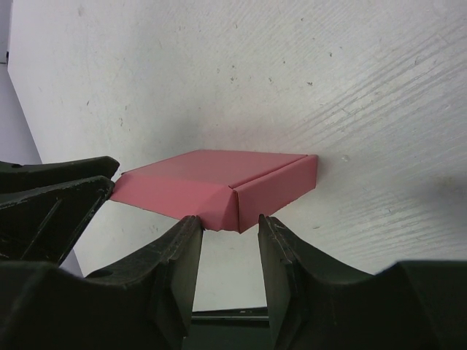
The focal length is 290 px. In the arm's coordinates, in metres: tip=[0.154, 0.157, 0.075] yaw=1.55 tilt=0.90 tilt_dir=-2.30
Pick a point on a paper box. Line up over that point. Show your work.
Paper box: at (228, 187)
Going straight down, the gripper lands at: (226, 210)
Error right in the picture: about 0.005 m
Error up in the picture: about 0.015 m
Picture right, in the arm's axes = (cos(yaw), sin(yaw)) = (cos(1.55), sin(1.55)) = (0.021, 1.000)
Picture up, in the arm's axes = (-sin(yaw), cos(yaw)) = (-1.000, 0.021)
Move = error right * picture right + error up * picture up = 0.005 * (0.021, 1.000) + 0.015 * (-1.000, 0.021) = (-0.015, 0.005) m
Target = tip + move = (0.154, 0.157) + (-0.015, 0.005) = (0.139, 0.162) m
Length of the move = sqrt((-0.015)^2 + 0.005^2) = 0.016 m
Lined up already (within 0.02 m)? 0.016 < 0.02, so yes
